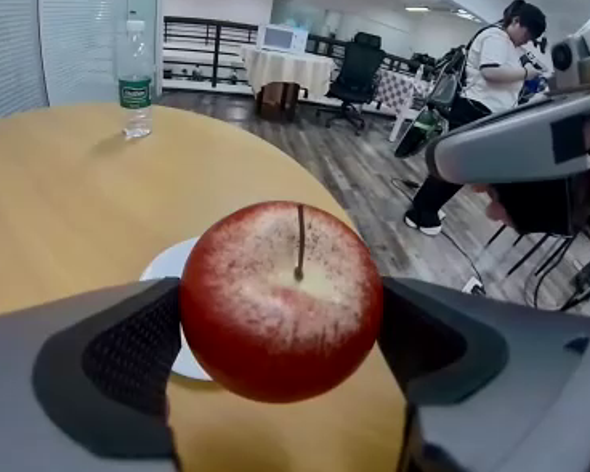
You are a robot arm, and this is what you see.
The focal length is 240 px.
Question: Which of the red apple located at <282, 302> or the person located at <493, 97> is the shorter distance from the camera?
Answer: red apple

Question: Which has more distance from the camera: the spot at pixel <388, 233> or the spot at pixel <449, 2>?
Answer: spot at pixel <449, 2>

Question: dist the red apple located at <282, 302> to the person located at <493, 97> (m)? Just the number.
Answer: 1.5

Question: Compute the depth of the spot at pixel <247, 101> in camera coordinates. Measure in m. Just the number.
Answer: 2.7

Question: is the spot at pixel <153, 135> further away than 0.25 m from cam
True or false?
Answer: True

